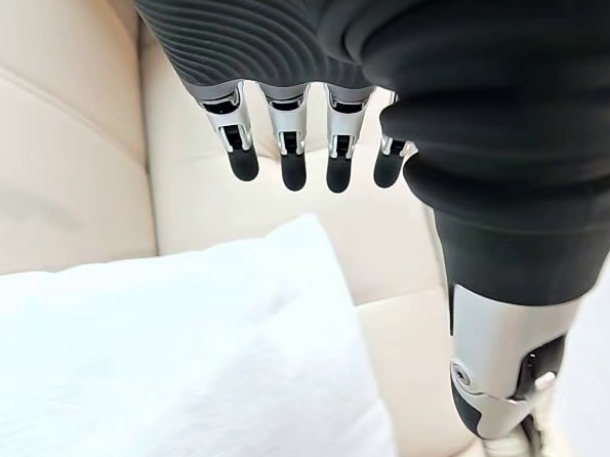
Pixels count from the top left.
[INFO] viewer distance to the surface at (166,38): 3 in
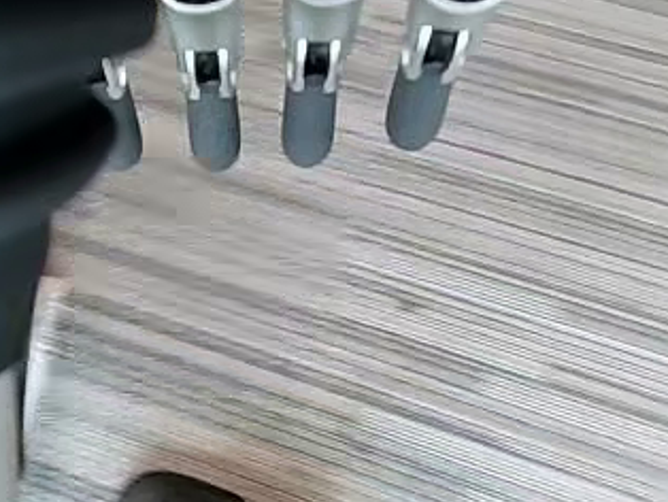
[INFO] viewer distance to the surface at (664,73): 27 in
